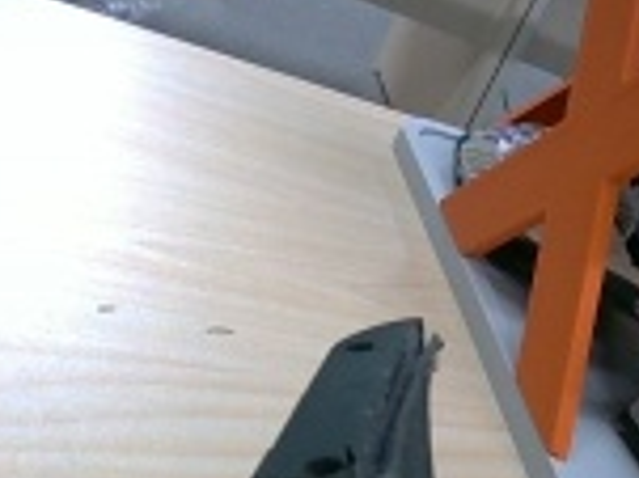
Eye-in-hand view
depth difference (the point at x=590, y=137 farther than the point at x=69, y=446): 2.3 inches
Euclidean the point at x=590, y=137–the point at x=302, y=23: 81.6 inches
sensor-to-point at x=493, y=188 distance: 13.9 inches
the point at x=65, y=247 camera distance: 12.0 inches
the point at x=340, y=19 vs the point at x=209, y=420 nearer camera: the point at x=209, y=420
